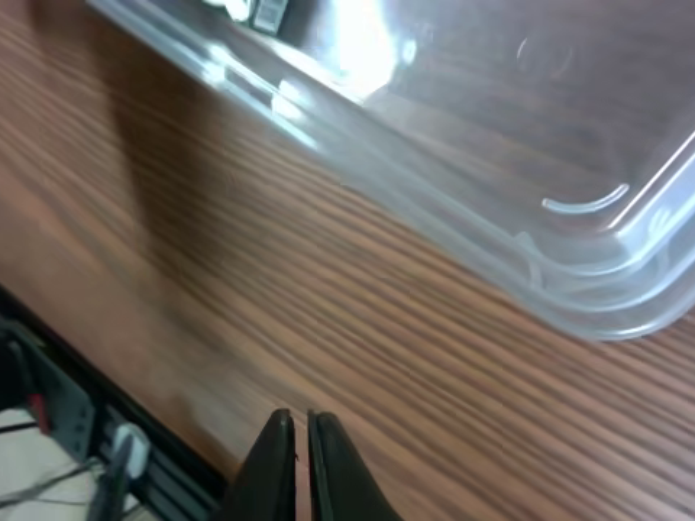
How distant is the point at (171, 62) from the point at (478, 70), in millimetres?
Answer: Somewhere around 188 millimetres.
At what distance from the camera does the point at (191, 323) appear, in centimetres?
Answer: I'd estimate 30.9 centimetres.
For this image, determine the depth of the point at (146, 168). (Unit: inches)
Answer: Estimated at 12.1 inches.
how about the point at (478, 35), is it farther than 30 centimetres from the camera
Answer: No
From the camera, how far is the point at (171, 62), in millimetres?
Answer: Depth: 286 millimetres.
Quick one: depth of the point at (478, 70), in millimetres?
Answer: Approximately 211 millimetres.
